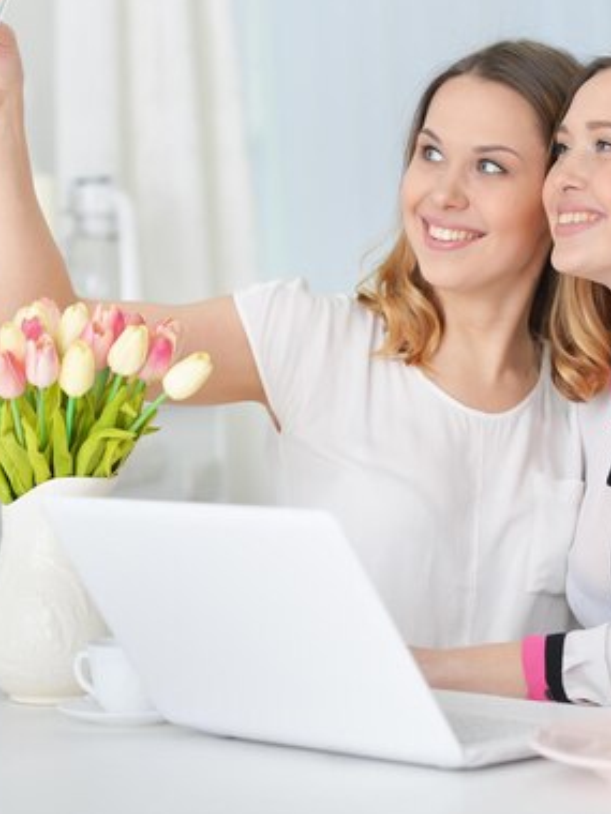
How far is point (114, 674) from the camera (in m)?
2.620
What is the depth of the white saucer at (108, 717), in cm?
261.6
